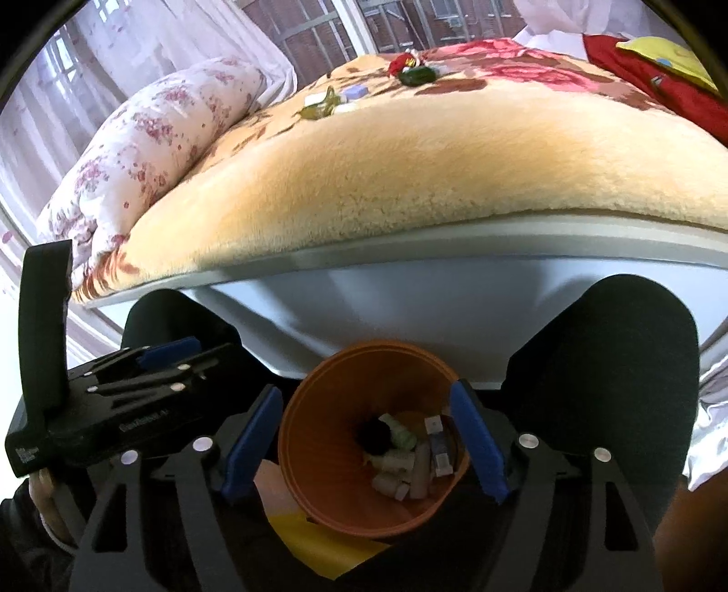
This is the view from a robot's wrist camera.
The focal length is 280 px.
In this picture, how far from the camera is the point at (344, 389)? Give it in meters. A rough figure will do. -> Around 0.42 m.
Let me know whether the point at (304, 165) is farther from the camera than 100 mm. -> Yep
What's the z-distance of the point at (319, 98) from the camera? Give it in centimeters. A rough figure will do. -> 31 cm from the camera.
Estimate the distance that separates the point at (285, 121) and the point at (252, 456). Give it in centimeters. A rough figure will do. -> About 47 cm apart.
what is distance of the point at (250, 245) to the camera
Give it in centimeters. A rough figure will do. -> Around 20 cm.
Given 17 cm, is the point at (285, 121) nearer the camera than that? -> Nope
